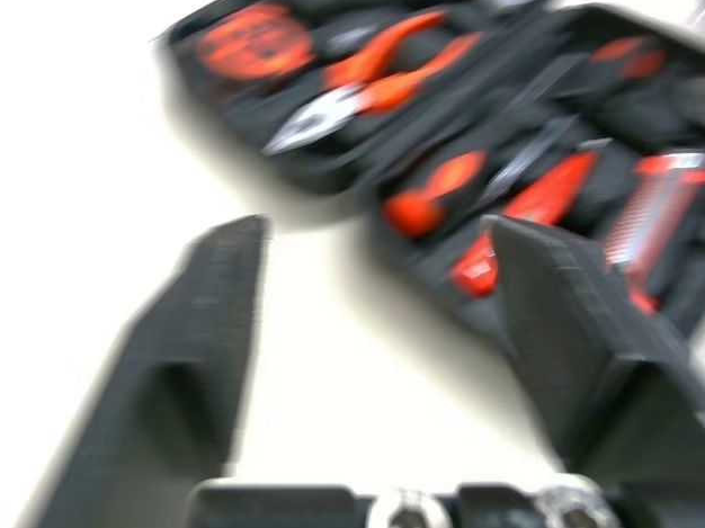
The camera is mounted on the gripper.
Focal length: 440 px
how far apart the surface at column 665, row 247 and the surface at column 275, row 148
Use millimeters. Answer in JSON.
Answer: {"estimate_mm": 192}
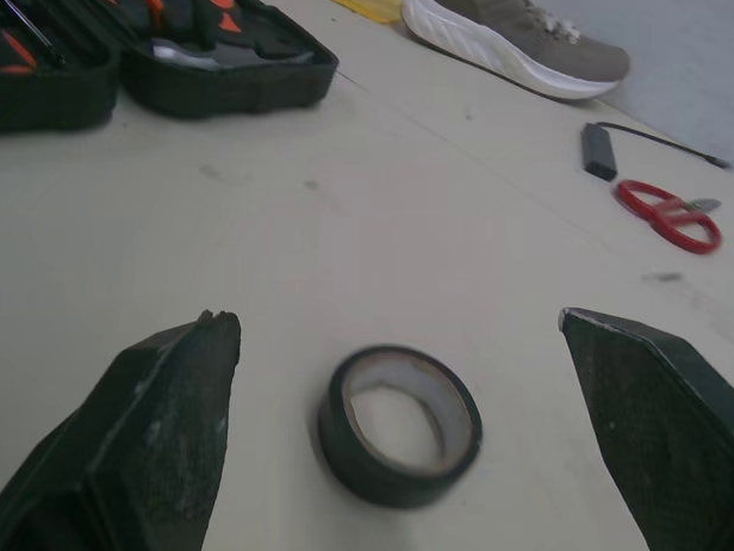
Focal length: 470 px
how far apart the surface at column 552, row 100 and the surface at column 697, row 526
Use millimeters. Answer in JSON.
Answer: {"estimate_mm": 608}
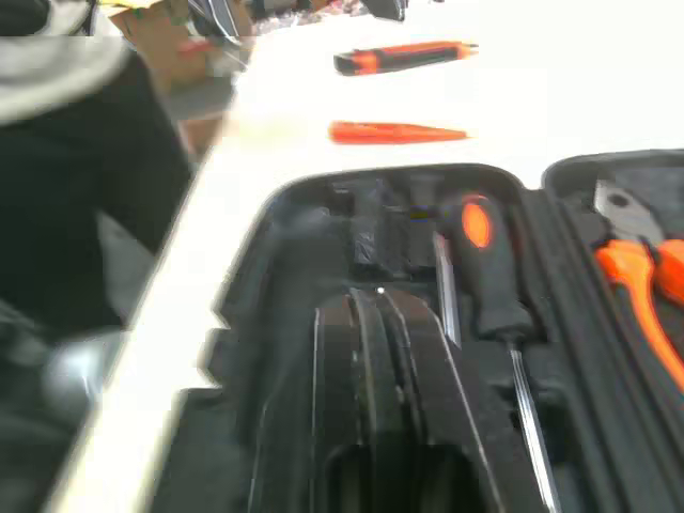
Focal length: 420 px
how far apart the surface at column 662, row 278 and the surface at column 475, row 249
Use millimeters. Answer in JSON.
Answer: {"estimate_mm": 80}
